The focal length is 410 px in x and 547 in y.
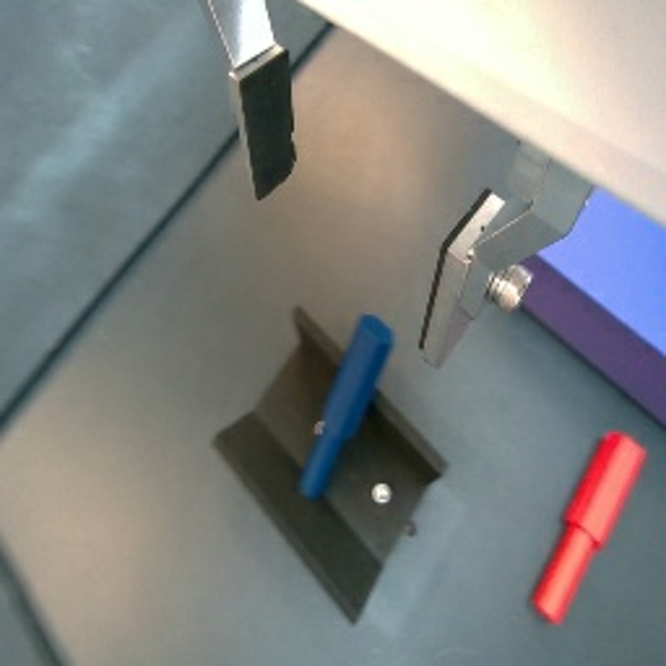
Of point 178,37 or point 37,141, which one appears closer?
point 37,141

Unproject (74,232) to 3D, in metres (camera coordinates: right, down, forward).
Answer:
(-0.195, -0.058, 0.312)

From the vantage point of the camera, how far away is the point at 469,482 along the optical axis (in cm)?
27.6

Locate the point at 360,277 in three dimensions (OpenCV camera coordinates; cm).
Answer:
(2.7, -3.3, 32.2)

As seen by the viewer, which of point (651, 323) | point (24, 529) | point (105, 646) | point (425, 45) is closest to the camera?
point (425, 45)

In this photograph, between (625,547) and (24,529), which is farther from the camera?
(24,529)

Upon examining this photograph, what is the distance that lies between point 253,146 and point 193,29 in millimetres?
242

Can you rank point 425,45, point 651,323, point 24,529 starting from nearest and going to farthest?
point 425,45
point 651,323
point 24,529

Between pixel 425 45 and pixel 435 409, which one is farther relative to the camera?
pixel 435 409

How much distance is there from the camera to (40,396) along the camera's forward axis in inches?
12.31

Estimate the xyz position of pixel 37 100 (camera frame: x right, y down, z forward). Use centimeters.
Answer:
(-20.9, -12.7, 29.1)

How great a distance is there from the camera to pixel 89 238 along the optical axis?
31.7cm

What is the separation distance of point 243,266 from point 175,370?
8.1cm

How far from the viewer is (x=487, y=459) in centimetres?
27.9

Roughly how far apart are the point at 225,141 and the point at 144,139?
66 millimetres

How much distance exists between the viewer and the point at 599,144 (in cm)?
5.4

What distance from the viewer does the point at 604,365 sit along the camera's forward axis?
10.94 inches

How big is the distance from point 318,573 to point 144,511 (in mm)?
135

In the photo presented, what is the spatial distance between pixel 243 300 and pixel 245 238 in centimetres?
4.3

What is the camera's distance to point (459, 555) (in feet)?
0.868

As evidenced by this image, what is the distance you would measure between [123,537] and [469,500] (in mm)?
239

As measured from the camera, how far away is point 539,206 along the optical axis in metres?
0.084

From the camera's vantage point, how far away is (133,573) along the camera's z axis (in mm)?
274
